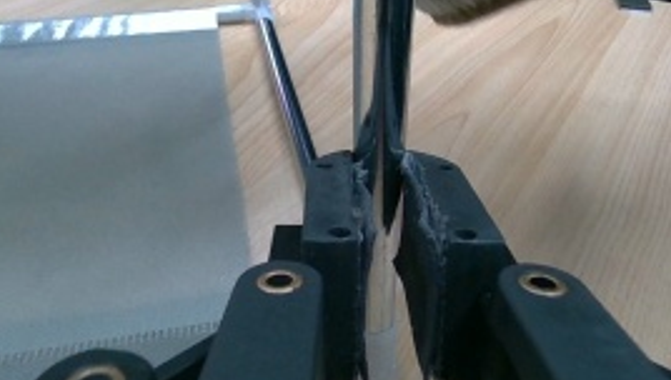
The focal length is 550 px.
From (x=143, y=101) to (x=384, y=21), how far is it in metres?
0.21

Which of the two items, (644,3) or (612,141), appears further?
(644,3)

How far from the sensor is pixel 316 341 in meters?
0.06

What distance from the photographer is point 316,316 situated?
0.211 feet

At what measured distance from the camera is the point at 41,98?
26.7 cm

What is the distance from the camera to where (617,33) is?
0.34 meters

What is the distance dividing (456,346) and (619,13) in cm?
36.9

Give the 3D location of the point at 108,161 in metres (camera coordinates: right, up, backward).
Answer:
(-0.096, 0.012, -0.228)

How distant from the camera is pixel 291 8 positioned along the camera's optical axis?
0.36 m

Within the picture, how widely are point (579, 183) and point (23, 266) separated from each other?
0.21m

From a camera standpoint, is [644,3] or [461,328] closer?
[461,328]

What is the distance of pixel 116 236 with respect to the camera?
194 mm

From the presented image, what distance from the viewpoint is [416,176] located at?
97 millimetres

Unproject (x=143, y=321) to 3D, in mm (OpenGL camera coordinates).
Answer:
(-59, -40, -167)

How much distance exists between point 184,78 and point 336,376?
0.24 meters

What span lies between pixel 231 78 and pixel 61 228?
0.409ft

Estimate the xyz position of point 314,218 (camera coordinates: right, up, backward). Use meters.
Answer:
(-0.003, -0.004, -0.083)

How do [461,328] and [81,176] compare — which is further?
[81,176]

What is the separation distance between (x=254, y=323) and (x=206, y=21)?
31.6 cm

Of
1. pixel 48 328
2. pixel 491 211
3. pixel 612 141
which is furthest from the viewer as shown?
pixel 612 141

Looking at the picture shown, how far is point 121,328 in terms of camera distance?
16.4 cm

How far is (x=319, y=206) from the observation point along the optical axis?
0.09m

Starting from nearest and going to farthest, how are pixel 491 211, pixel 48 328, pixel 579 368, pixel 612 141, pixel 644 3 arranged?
pixel 579 368 → pixel 48 328 → pixel 491 211 → pixel 612 141 → pixel 644 3
